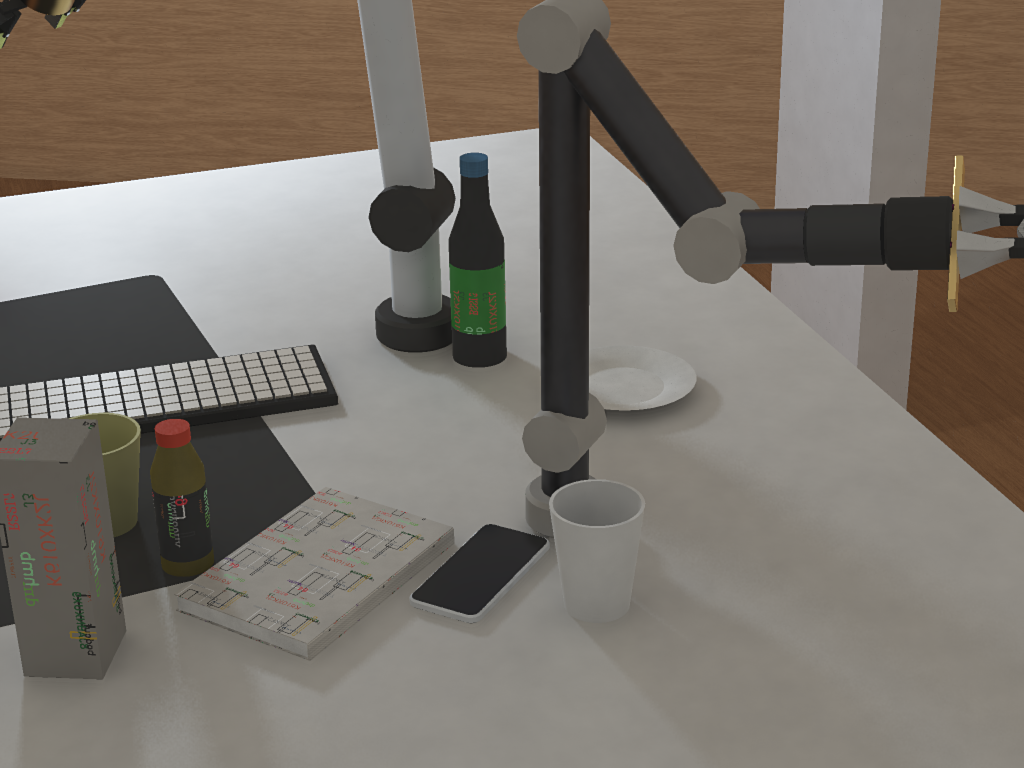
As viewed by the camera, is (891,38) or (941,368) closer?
(891,38)

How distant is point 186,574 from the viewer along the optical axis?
1646 millimetres

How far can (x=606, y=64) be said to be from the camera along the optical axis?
4.868 feet

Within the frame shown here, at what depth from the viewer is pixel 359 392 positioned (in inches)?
77.39

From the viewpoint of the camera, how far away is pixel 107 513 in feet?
4.958

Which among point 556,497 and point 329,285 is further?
point 329,285

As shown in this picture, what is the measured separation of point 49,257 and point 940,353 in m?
2.282

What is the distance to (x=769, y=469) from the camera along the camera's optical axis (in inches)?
70.84

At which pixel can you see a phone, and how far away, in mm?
(479,573), 1627 mm

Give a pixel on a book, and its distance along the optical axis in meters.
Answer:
(315, 572), 1.617 meters

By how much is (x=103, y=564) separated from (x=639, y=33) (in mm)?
3360

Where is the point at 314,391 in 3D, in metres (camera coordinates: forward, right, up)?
(1.934, -0.207, -0.008)

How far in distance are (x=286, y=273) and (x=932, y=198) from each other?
1.032 meters

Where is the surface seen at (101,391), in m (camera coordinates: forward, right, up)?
(1.948, -0.433, -0.008)

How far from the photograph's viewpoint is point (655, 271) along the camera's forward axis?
7.350 ft

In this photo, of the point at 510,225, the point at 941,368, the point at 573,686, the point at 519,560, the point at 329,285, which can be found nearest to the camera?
the point at 573,686

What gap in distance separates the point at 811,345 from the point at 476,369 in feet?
1.225

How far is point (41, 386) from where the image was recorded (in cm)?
195.5

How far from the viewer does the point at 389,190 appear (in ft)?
6.478
